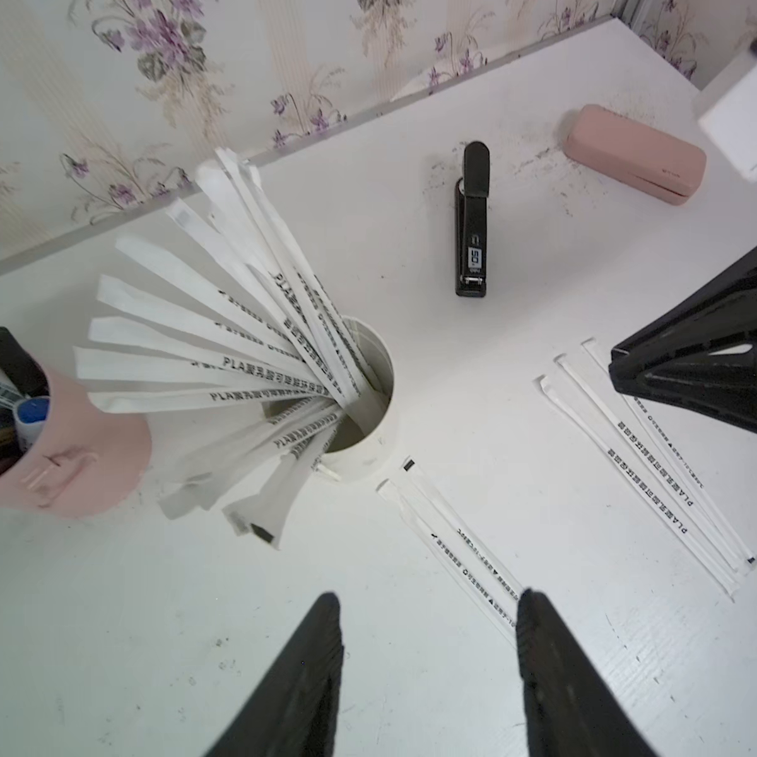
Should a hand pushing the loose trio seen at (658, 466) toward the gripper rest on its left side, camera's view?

no

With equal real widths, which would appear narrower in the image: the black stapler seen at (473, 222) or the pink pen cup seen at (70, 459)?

the black stapler

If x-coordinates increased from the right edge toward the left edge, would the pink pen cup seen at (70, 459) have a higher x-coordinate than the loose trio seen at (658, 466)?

yes

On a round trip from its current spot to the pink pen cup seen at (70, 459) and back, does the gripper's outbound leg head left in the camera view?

yes

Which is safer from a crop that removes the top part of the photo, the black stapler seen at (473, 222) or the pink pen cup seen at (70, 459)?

the pink pen cup

